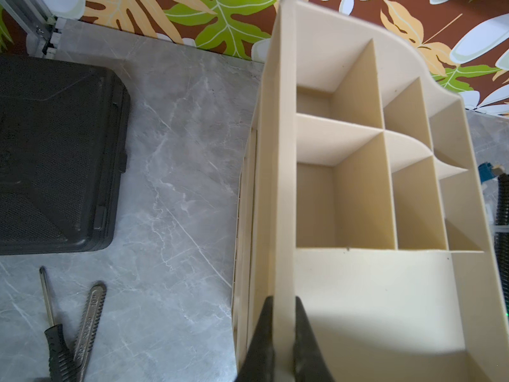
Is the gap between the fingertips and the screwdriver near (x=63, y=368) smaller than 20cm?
no
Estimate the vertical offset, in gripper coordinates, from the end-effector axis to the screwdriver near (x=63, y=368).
19.5cm down
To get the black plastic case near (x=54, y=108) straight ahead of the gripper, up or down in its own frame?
up
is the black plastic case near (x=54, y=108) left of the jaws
yes
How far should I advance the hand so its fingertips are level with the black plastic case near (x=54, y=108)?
21.9cm
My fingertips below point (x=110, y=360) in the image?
no
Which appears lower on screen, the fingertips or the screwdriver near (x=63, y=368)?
the screwdriver near (x=63, y=368)
